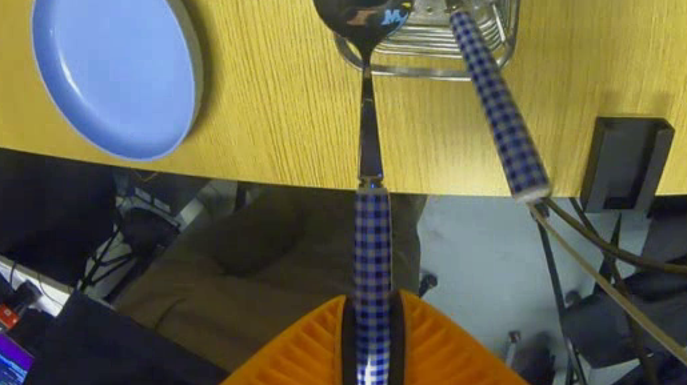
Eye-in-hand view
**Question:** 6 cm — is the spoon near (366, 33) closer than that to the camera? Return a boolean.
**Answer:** False

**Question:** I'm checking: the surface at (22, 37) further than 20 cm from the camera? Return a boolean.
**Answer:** True

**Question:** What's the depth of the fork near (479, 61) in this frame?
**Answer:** About 14.2 cm

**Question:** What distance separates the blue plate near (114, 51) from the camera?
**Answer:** About 33.0 cm

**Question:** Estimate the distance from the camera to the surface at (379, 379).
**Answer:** About 12.7 cm

